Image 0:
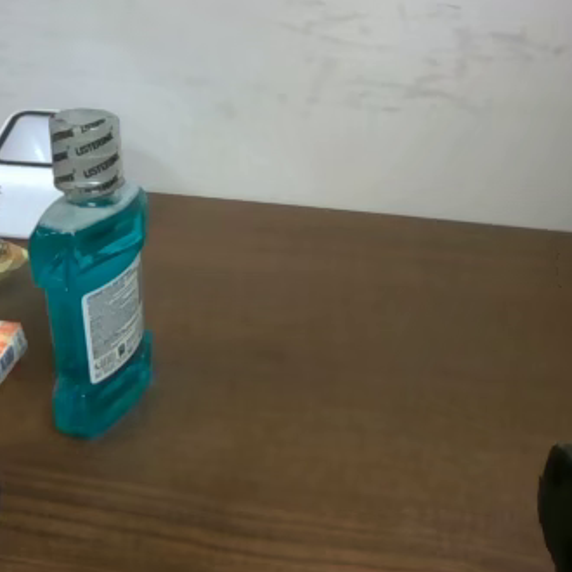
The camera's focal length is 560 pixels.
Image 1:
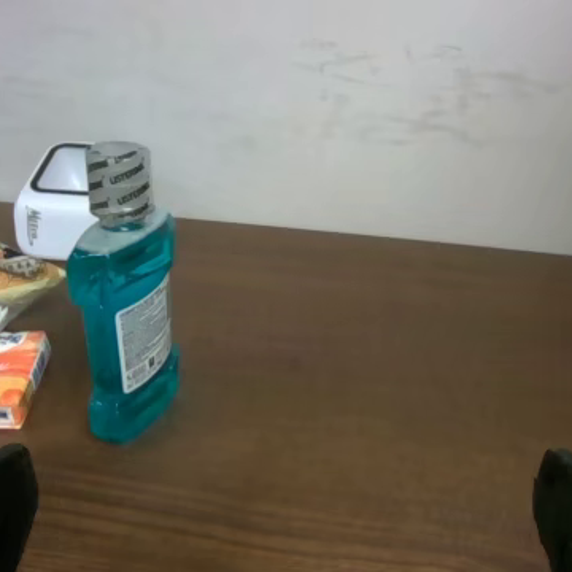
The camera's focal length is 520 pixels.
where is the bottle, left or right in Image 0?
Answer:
left
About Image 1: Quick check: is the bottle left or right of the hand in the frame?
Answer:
left
